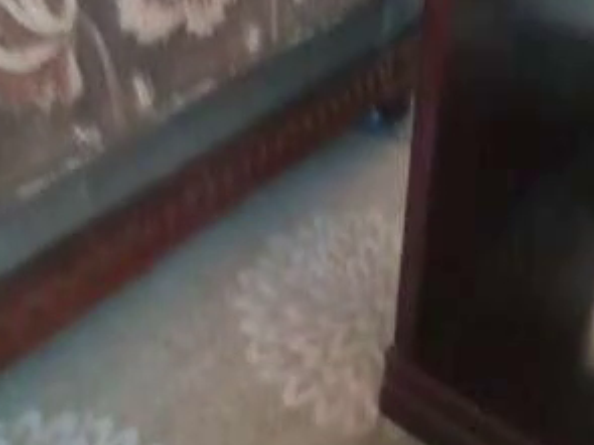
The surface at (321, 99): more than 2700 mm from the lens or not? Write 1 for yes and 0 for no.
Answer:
0
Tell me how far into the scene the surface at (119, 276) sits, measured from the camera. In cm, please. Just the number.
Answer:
87.1
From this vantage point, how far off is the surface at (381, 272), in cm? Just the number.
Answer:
106.7
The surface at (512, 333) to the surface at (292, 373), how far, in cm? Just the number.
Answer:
30.6
